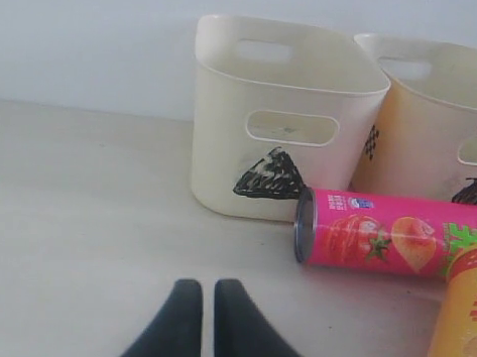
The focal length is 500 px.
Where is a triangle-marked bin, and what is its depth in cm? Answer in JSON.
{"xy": [289, 95], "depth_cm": 40.4}
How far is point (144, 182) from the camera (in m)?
0.531
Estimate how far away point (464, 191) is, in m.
0.463
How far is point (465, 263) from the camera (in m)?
0.372
